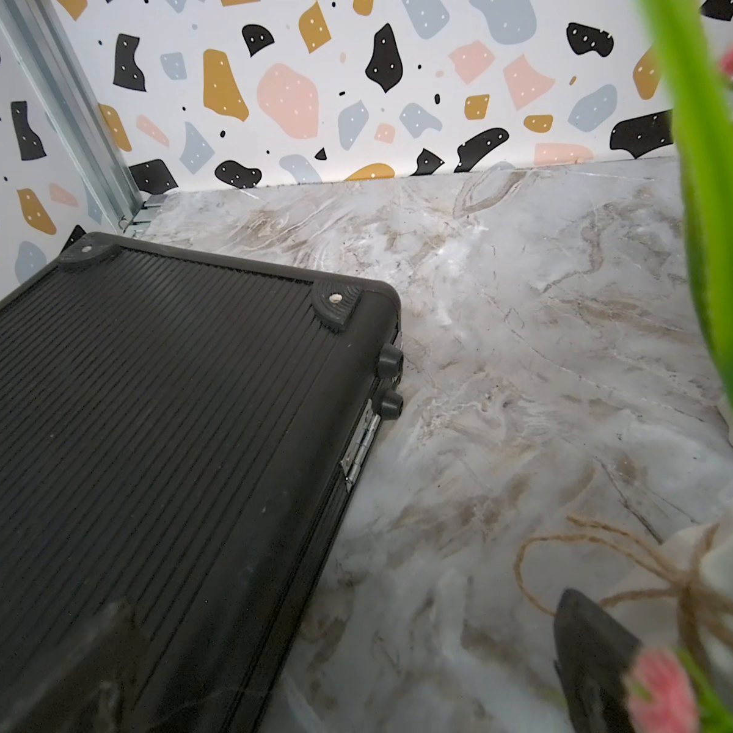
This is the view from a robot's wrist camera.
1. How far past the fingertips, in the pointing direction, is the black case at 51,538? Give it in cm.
around 3.5 cm
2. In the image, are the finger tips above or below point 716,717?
above
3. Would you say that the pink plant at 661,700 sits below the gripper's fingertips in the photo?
yes
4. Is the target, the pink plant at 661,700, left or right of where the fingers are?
right
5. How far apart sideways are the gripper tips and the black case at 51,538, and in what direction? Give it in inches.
3.8 in to the left
